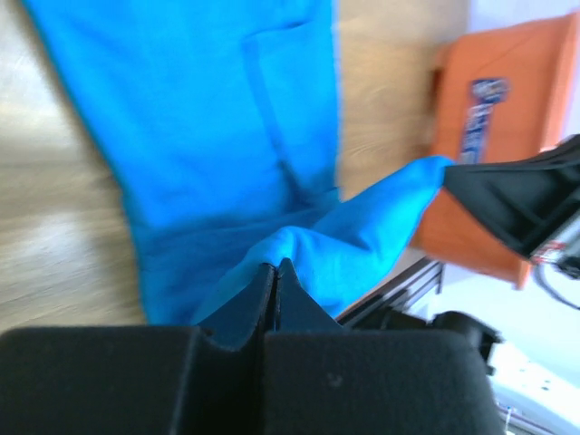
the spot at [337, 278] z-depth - 18cm
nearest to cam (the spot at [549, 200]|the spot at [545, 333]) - the spot at [549, 200]
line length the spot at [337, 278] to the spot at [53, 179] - 14cm
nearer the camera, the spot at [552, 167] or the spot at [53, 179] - the spot at [53, 179]
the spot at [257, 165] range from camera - 27cm
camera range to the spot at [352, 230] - 20cm
